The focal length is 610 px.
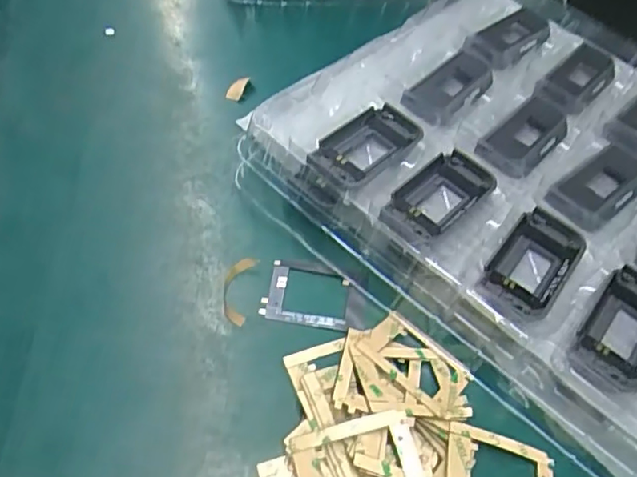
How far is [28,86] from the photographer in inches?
16.03

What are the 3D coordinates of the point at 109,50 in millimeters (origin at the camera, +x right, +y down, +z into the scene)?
(-152, -137, 439)

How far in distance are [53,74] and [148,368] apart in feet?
0.782

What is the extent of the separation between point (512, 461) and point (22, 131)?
0.340 m

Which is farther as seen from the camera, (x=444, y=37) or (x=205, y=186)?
(x=444, y=37)

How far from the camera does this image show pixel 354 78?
39.5 cm

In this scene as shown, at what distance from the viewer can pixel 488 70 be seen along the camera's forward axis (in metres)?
0.426

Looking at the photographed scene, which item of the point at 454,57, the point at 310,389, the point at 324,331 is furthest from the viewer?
the point at 454,57

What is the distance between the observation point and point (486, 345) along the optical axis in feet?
0.981

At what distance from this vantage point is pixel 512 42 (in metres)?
0.453

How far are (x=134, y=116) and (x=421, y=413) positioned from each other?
25.9 centimetres

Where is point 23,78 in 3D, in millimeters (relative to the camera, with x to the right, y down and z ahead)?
(-202, -109, 413)

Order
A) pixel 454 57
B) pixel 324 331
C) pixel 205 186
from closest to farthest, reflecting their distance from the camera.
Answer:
1. pixel 324 331
2. pixel 205 186
3. pixel 454 57

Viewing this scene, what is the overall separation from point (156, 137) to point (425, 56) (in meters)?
0.191

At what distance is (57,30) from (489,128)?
0.318m

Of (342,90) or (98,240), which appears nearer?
(98,240)

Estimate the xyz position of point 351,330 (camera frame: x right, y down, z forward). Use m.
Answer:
(0.017, 0.048, 0.316)

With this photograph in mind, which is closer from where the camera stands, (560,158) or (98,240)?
(98,240)

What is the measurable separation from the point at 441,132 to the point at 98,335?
23.0 centimetres

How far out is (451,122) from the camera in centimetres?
38.5

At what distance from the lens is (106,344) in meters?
0.298

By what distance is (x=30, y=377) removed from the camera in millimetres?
286

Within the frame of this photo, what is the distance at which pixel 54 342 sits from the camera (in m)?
0.295
